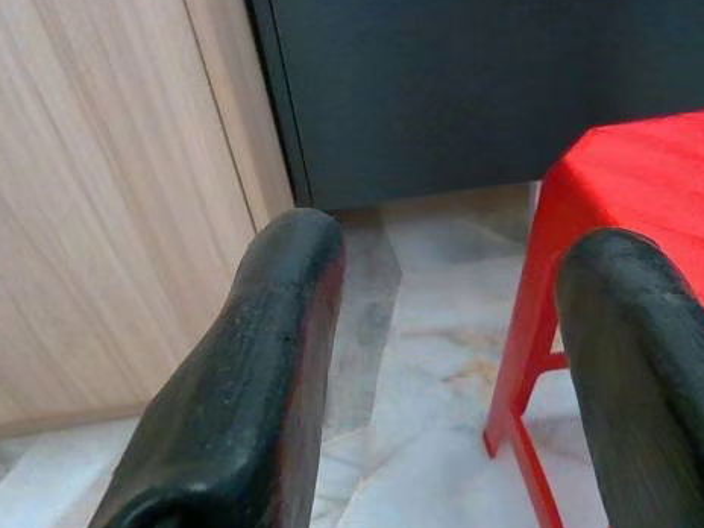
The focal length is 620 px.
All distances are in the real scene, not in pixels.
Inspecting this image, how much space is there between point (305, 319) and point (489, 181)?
76.5 centimetres

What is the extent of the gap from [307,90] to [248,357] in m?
0.682

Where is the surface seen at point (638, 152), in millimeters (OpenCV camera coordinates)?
(217, -85, 448)

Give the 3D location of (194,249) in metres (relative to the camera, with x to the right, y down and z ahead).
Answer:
(-0.161, -0.016, 0.648)

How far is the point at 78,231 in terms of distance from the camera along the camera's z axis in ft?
2.053

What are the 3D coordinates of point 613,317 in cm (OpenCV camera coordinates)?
(3.5, 0.7, 8.0)

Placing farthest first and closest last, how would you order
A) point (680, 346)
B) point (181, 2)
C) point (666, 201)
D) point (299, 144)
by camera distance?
point (299, 144) → point (181, 2) → point (666, 201) → point (680, 346)

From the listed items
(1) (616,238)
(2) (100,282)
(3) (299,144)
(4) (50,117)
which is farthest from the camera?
(3) (299,144)

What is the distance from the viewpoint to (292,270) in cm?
8.2

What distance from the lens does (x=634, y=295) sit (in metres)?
0.077

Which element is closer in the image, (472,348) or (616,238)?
(616,238)

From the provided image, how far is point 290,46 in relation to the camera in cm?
67.6

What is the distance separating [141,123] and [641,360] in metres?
0.544

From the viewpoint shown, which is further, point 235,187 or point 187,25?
point 235,187

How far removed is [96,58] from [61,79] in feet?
0.121

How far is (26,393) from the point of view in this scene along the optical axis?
78.4 centimetres

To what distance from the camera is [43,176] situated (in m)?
0.583

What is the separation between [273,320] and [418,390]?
32.23 inches

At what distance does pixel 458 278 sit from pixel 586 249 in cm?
93.9

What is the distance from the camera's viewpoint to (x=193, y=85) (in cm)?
52.7

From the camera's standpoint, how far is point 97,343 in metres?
0.734

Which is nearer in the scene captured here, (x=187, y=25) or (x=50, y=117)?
(x=187, y=25)

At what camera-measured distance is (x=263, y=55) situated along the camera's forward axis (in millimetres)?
687
